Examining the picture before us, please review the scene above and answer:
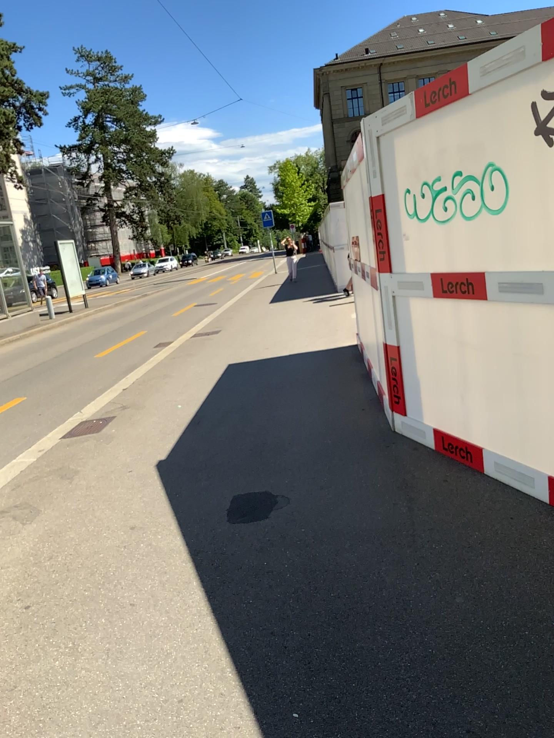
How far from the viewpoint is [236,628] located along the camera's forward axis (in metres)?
2.40

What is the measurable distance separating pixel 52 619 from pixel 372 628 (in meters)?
1.38

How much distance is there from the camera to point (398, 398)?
4426 millimetres

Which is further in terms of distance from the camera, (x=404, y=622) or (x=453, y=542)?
(x=453, y=542)

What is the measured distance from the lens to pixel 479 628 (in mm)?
2191

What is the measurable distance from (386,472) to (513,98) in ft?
6.92

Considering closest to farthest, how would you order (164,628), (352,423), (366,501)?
(164,628) → (366,501) → (352,423)

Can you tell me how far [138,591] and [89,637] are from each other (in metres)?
0.34

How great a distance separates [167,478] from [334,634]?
6.88ft

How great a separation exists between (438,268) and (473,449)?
106cm

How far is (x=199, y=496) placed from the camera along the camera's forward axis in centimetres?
377

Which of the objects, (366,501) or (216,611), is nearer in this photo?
(216,611)

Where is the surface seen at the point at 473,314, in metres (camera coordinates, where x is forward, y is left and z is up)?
(3.35, -1.05, 0.28)

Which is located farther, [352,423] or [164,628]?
[352,423]

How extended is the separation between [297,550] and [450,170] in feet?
6.89

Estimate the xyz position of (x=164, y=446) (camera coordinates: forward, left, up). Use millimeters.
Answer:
(4988, 915, -645)

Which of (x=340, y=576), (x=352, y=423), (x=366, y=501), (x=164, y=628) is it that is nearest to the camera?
(x=164, y=628)

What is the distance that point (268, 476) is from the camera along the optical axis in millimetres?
3939

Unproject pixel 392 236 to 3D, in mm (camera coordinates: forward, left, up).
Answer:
(4008, -740, 845)

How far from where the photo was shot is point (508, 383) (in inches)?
125

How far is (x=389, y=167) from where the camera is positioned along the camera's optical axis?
385cm

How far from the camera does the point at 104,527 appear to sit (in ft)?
11.7

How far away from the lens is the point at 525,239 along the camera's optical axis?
2.81 m
